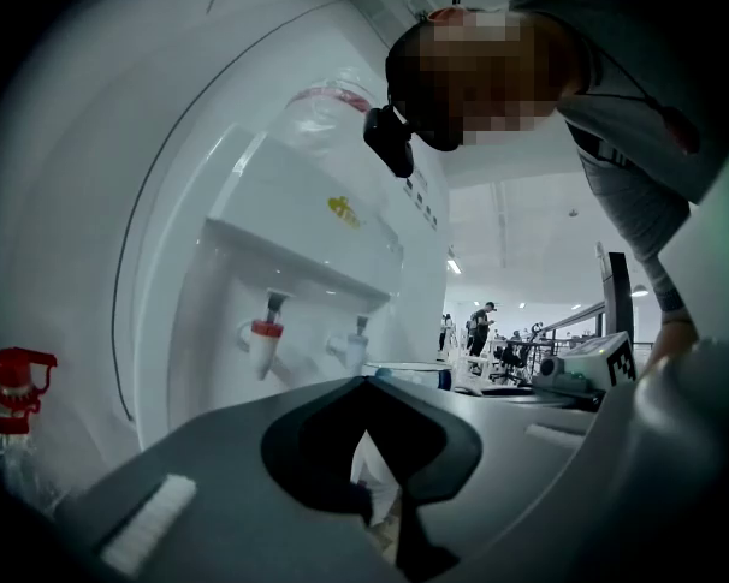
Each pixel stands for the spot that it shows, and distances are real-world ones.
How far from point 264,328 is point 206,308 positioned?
0.065 metres

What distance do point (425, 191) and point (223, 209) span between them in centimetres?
130.0

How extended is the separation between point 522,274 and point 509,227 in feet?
5.578

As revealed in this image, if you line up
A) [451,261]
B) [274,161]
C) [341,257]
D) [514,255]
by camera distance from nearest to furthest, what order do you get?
[274,161], [341,257], [514,255], [451,261]

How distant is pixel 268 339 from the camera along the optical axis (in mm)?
122

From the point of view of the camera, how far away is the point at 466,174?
1450mm

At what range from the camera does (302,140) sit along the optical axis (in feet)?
0.720

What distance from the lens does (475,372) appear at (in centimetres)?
328.2

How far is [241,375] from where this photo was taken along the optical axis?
151 mm

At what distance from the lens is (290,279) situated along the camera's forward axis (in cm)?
19.1

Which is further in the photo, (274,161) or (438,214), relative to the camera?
(438,214)

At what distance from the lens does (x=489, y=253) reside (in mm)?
4075

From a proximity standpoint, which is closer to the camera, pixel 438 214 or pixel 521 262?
pixel 438 214

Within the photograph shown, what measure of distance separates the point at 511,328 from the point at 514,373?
5.405 ft

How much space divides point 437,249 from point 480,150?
1.242 meters

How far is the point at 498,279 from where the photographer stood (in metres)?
4.355

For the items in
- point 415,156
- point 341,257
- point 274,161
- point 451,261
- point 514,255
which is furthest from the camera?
point 451,261

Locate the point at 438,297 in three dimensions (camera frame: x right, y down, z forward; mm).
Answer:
(553, 45, 1297)

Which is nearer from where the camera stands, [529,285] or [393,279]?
[393,279]

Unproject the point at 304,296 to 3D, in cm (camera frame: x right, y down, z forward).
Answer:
(-6.9, 0.6, 20.5)

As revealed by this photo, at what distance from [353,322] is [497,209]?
3915 millimetres

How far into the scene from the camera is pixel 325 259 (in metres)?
0.183

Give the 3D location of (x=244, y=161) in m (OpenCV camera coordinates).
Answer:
(-0.100, -0.108, 0.116)
